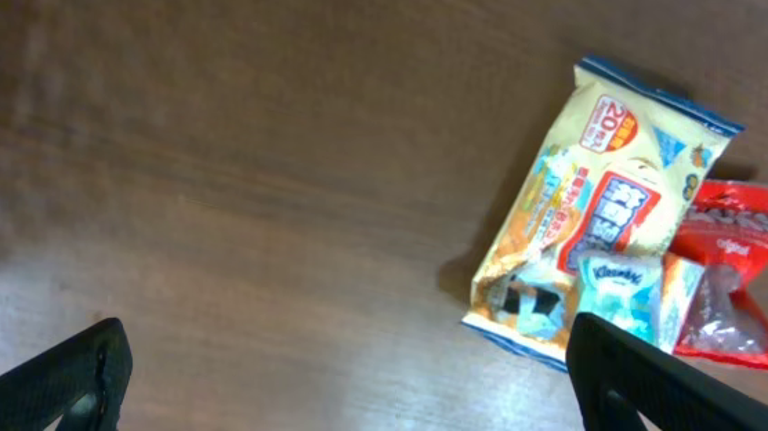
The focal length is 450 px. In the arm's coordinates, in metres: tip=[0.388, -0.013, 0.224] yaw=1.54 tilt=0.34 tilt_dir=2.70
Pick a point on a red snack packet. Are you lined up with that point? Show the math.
Red snack packet: pixel (735, 228)
Going straight down, the gripper lands at: (306, 182)
Error right in the picture ≈ 0.327 m
Error up in the picture ≈ -0.034 m
Picture right, in the arm's axes = (cos(yaw), sin(yaw)) = (cos(1.54), sin(1.54)) = (0.031, 1.000)
Picture up, in the arm's axes = (-sin(yaw), cos(yaw)) = (-1.000, 0.031)
Move = error right · picture right + error up · picture up = 0.327 · (0.031, 1.000) + (-0.034) · (-1.000, 0.031) = (0.044, 0.326) m
Goal = tip + move = (0.388, -0.013) + (0.044, 0.326) = (0.432, 0.313) m
Length of the move = √(0.044² + 0.326²) = 0.329 m
Lined up (within 0.02 m)? 0.329 ≥ 0.02, so no
